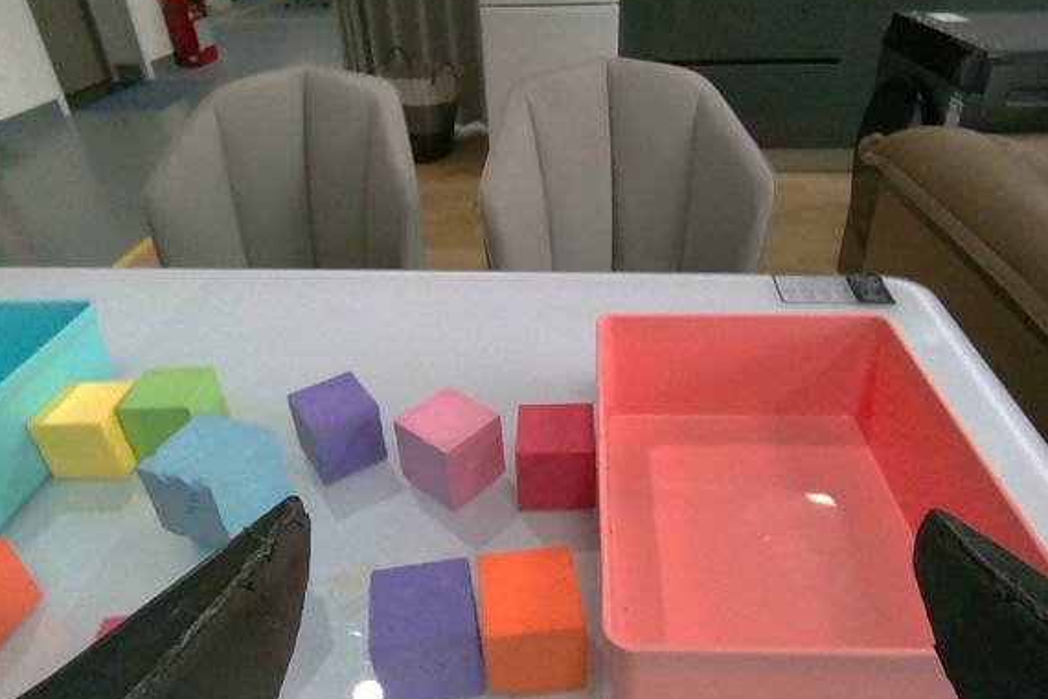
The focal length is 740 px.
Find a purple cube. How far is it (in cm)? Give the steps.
Pixel: (425, 630)
Endpoints: (368, 642), (477, 626)
Apparent size = sqrt((477 - 368)**2 + (642 - 626)**2) = 110 px
True size ~ 6.1 cm
Depth = focal length * true size / apparent size = 740 * 6.1 / 110 = 41.0 cm
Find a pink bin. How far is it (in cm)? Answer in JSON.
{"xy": [793, 690], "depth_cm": 37.0}
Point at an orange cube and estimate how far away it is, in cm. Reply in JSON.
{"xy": [535, 618], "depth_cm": 41.6}
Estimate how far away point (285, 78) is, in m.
1.21
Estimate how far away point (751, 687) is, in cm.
37.0
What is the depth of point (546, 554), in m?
0.45
